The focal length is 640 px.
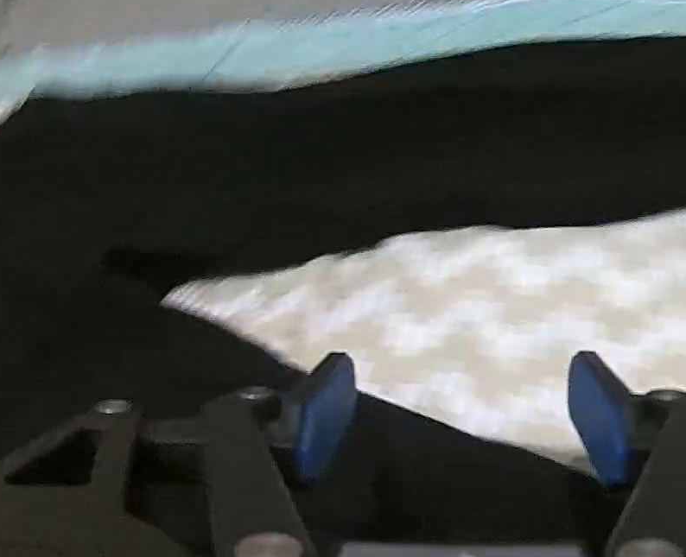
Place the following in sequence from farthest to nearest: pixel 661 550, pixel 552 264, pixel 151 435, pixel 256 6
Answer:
pixel 256 6 > pixel 552 264 > pixel 151 435 > pixel 661 550

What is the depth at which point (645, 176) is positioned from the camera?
28.8 centimetres

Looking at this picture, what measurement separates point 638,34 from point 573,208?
0.18 m

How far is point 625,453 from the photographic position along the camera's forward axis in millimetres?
82

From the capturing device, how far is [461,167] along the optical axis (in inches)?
13.00

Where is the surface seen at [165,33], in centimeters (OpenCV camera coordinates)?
(-20.0, -25.7, 64.7)

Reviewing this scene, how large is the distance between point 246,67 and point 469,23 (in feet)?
0.64

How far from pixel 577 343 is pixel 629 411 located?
0.16m

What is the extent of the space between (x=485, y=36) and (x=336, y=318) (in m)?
0.26

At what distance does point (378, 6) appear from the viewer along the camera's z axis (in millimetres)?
531

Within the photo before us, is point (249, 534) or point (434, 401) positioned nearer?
point (249, 534)

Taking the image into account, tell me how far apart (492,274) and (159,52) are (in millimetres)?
480

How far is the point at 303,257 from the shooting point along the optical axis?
33.3cm

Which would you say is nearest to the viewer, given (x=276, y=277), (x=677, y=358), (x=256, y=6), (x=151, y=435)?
(x=151, y=435)

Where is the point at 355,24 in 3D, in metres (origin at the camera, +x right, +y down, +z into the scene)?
(0.006, -0.215, 0.522)

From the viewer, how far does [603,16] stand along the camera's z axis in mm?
407

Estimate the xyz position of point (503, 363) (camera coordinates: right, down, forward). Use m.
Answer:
(0.062, 0.034, 0.246)

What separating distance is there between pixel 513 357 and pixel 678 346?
6.5cm

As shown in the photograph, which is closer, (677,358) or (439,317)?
(677,358)

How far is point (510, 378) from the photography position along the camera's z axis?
24.0 cm

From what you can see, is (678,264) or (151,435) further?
(678,264)

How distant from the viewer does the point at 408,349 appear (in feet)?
0.88

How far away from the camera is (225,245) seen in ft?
1.16
